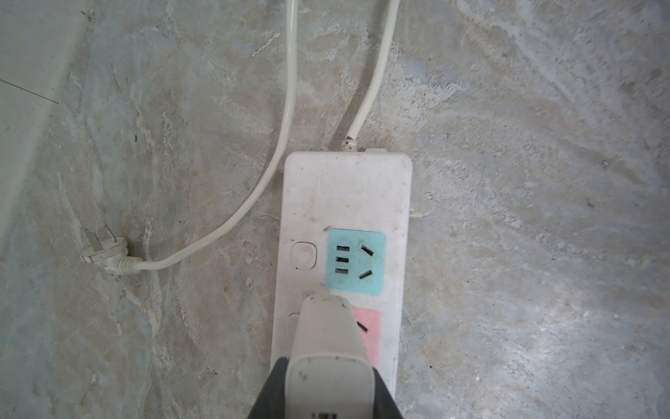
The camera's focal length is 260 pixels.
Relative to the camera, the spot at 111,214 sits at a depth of 22 cm.
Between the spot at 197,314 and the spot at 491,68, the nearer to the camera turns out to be the spot at 491,68.
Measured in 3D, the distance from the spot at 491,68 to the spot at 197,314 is 27 cm.
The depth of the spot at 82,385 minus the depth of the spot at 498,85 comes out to 5 cm.
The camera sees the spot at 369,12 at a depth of 19 cm.
